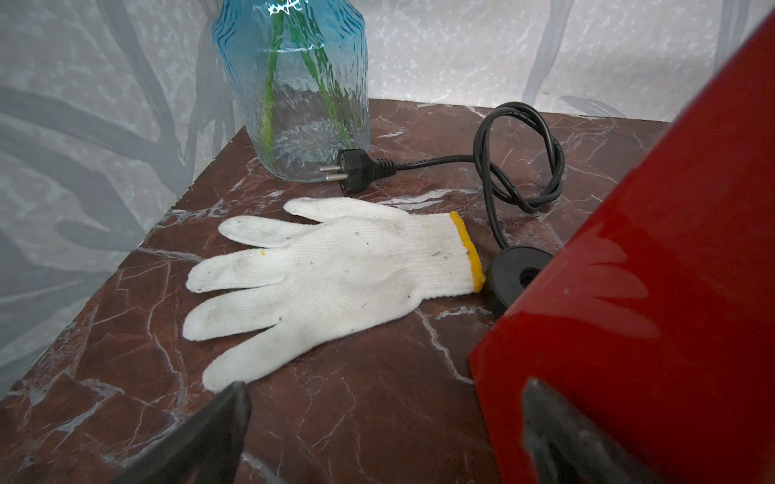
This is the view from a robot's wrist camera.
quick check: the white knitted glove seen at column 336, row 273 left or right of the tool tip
left

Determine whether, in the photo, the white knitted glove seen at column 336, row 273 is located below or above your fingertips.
above

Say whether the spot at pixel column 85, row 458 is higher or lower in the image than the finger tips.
lower

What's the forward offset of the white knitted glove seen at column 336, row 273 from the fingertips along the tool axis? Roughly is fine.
4 inches

